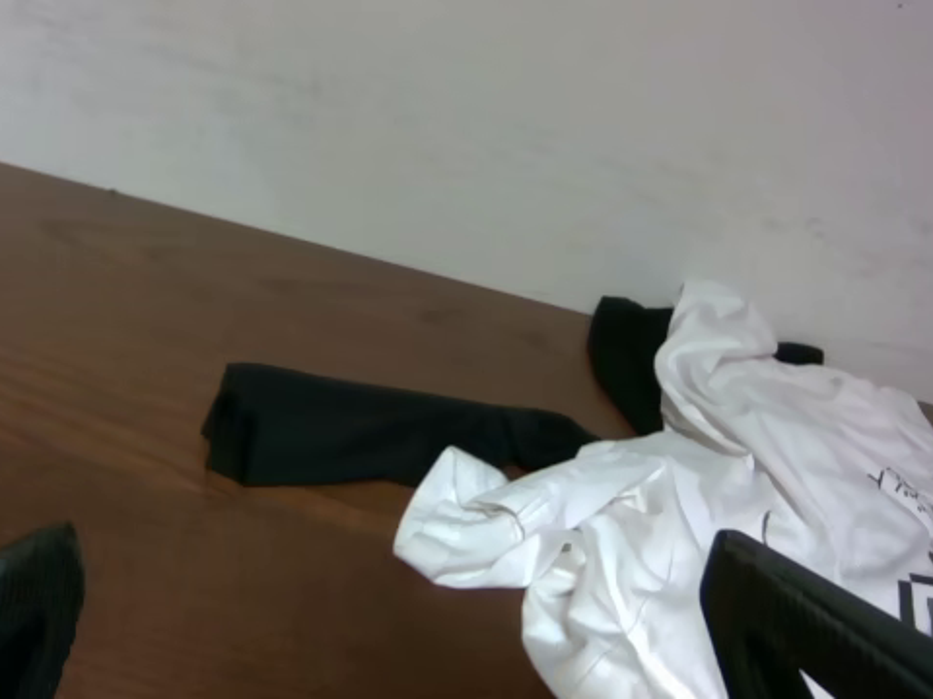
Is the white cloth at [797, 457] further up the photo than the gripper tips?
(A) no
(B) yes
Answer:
(B)
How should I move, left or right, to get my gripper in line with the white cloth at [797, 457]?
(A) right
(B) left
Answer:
(A)
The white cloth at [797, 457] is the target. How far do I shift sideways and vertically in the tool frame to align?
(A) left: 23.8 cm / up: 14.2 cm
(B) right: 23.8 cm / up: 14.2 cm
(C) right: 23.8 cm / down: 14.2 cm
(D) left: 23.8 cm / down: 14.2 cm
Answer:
(C)
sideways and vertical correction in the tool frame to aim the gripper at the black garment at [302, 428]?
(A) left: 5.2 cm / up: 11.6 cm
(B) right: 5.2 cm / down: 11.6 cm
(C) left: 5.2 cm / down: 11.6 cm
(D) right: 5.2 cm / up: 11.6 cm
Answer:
(C)
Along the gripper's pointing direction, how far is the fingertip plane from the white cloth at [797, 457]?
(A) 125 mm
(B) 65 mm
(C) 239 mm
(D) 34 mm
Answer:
(C)
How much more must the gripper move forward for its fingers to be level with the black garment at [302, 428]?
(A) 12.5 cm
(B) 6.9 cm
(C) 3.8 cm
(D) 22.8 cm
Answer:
(D)
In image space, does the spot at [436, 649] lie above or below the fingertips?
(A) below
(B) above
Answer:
(A)
